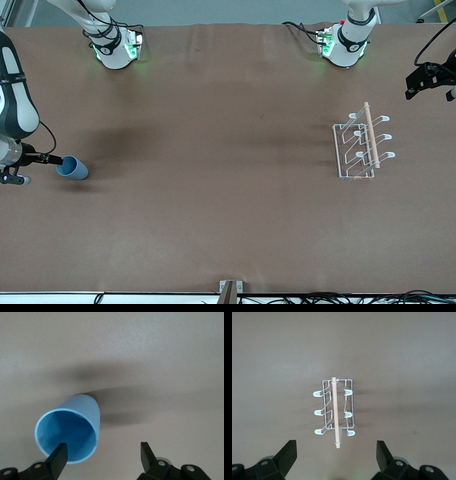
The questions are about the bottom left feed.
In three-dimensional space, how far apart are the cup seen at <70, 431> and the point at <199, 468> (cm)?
20cm.
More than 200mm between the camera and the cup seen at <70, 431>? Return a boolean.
True
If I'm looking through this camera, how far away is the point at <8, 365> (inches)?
10in.
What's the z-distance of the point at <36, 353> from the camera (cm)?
24cm.
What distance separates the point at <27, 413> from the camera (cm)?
27cm.
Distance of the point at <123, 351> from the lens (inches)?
9in.
